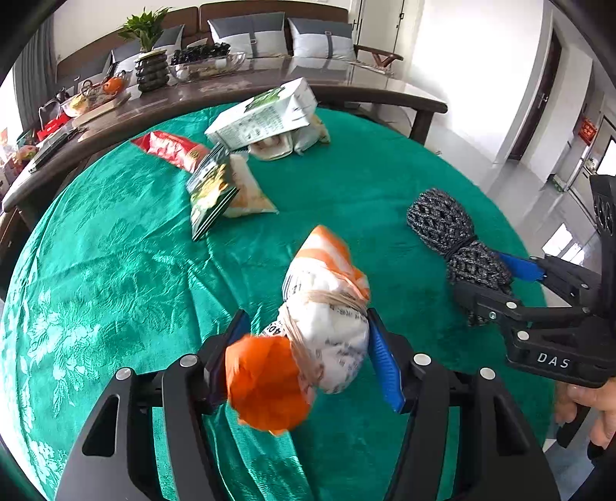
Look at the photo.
Is point (219, 427) more in the foreground than point (169, 303)?
=> yes
Is point (145, 198) more in the foreground than point (239, 149)?
=> yes
For the log: distance between point (136, 334) and point (124, 317), in cm? Reply in plain English.
=> roughly 1.7 cm
Depth reading at point (124, 317), in cm? Reply in plain English.
=> Maybe 12.1 cm.
Distance of point (169, 303) relative to point (356, 422), in cm? Reply in plain English.
=> Estimated: 13.3 cm.
